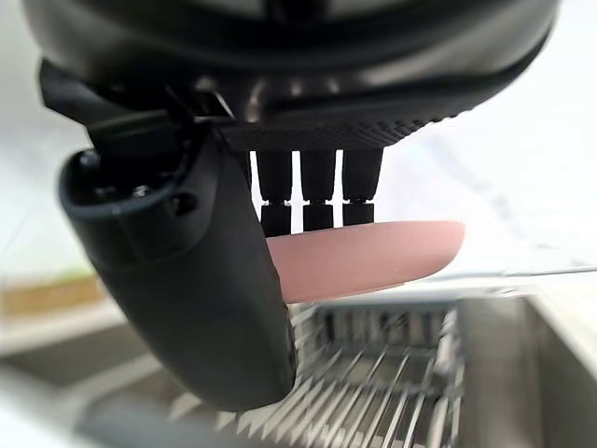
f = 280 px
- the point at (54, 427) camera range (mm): 167
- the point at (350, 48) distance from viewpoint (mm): 43
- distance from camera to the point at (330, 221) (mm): 144
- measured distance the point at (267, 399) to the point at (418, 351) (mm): 318
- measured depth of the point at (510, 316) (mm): 306
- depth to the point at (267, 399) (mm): 83
